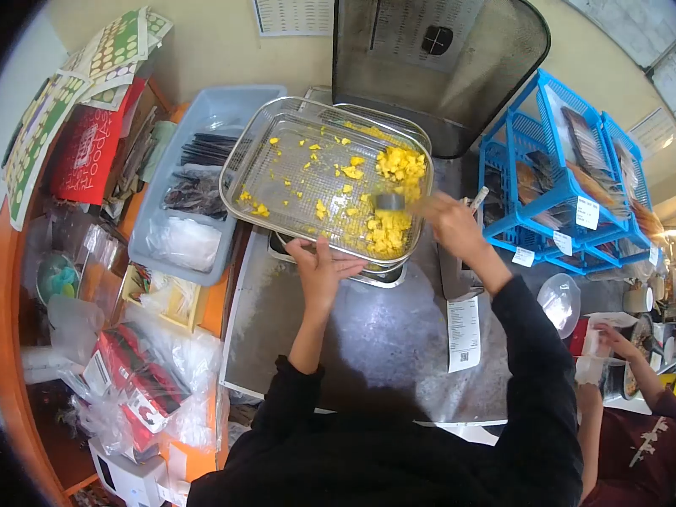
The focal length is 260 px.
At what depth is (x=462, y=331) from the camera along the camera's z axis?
51.0 centimetres

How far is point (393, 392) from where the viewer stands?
485 millimetres

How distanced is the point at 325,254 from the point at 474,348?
0.399 metres

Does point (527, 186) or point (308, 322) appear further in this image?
point (527, 186)

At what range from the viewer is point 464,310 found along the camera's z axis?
1.707ft

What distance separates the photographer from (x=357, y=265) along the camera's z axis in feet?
1.391

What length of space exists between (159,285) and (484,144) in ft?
2.857

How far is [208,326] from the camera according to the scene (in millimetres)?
528

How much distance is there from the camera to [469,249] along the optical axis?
1.147 feet

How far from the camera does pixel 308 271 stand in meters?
0.377

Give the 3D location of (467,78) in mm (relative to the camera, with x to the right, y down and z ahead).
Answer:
(312, -439, 484)

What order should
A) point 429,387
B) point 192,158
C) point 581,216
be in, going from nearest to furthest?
point 581,216 → point 429,387 → point 192,158

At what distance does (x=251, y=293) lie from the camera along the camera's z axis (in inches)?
20.99

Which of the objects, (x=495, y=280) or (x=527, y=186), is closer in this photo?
(x=495, y=280)

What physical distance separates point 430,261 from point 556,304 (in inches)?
14.88

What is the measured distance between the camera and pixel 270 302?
0.525 m

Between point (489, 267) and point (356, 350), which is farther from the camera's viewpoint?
point (356, 350)

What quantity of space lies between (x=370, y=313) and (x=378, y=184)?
26.4 cm

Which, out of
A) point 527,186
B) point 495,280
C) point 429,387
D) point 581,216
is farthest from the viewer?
point 429,387

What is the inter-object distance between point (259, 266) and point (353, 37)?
56.6 centimetres

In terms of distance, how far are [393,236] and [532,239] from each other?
39.4 cm

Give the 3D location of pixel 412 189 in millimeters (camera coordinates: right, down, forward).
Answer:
(149, -130, 501)

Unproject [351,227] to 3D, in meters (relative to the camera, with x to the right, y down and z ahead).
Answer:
(0.026, -0.049, 0.487)
